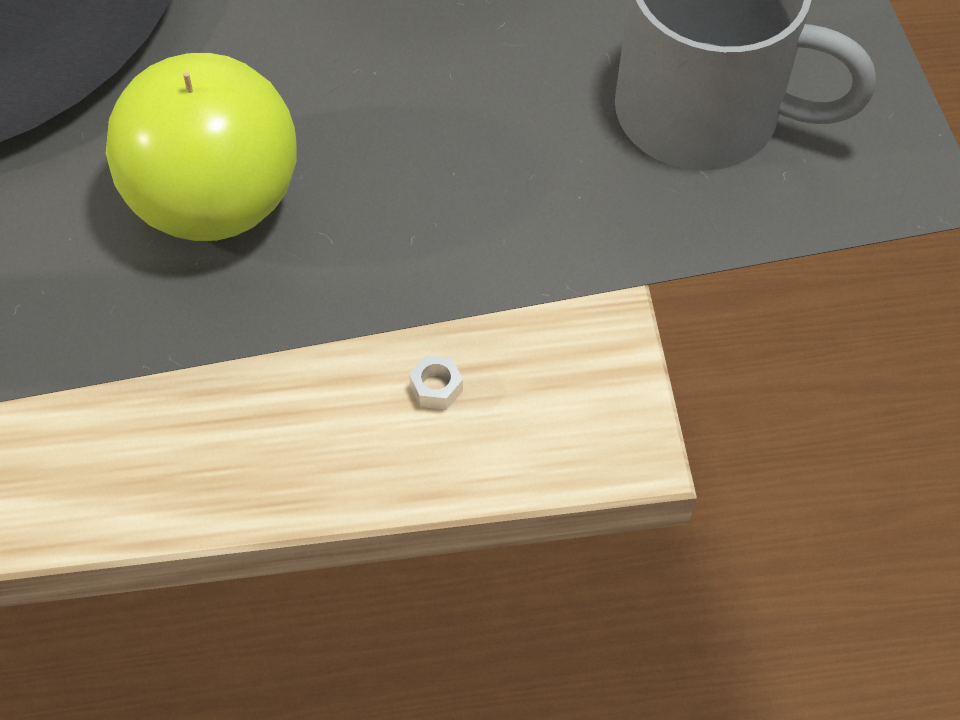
depth from camera for the mug at pixel [720, 86]
I need it in millimetres. Answer: 662 mm
Is the nut at pixel [431, 370] more distant from the camera than 400 mm? (yes/no) Answer: Yes
Let me know the depth of point [489, 185]. I need it in millimetres. Answer: 706 mm
Is point [831, 474] less than 2000 mm from the camera? (yes/no) Answer: Yes
Let me know the depth of point [177, 370]. I need it in millimetres. Answer: 655 mm
Depth of point [728, 67] from the viewer (millimetres)? Answer: 652 mm
What's the z-distance of point [682, 383] from the camera (millimetres)? Answer: 1689 mm
